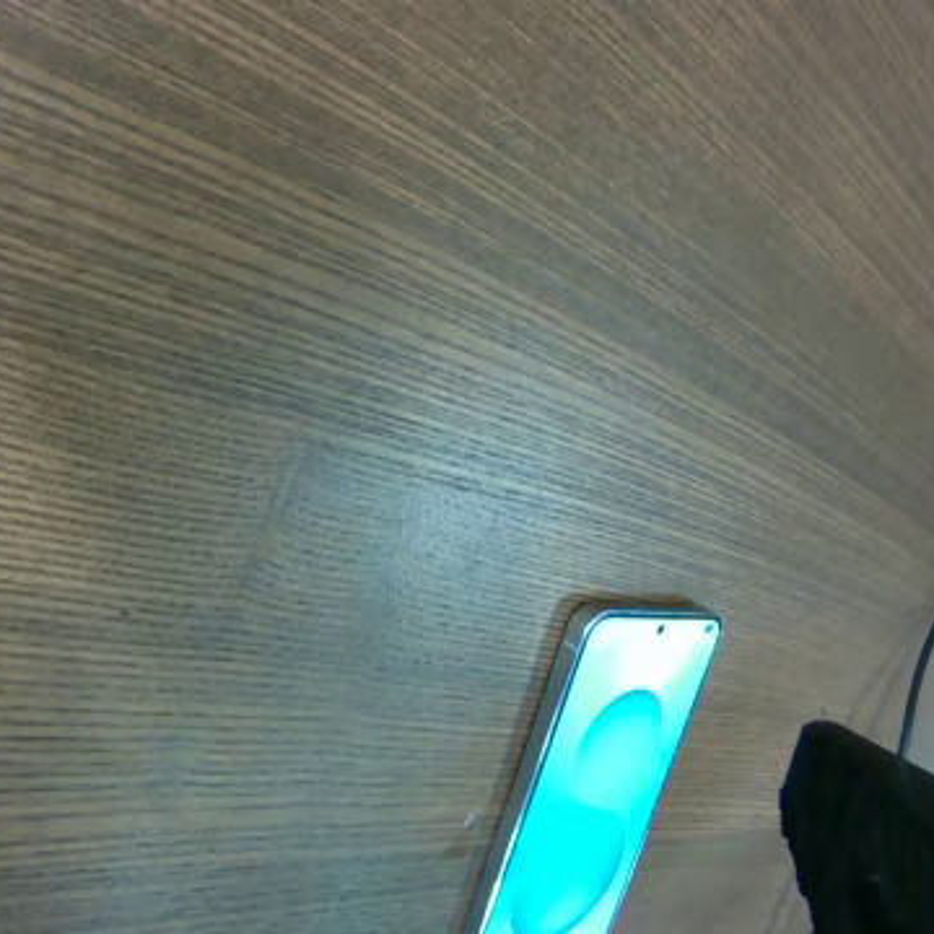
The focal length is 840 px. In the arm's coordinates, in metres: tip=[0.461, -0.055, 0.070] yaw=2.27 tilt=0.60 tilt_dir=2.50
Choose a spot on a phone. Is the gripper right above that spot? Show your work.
Phone: pixel (636, 649)
Going straight down, the gripper lands at: (138, 528)
Gap right in the picture ≈ 0.144 m
Gap up in the picture ≈ -0.069 m
Picture right, in the arm's axes = (cos(yaw), sin(yaw)) = (cos(2.27), sin(2.27)) = (-0.644, 0.765)
Picture up, in the arm's axes = (-sin(yaw), cos(yaw)) = (-0.765, -0.644)
Move = gap right · picture right + gap up · picture up = 0.144 · (-0.644, 0.765) + (-0.069) · (-0.765, -0.644) = (-0.040, 0.155) m
Target = tip + move = (0.461, -0.055) + (-0.040, 0.155) = (0.421, 0.100) m
Length of the move = √((-0.040)² + 0.155²) = 0.160 m
Lined up (within 0.02 m)? 0.160 ≥ 0.02, so no
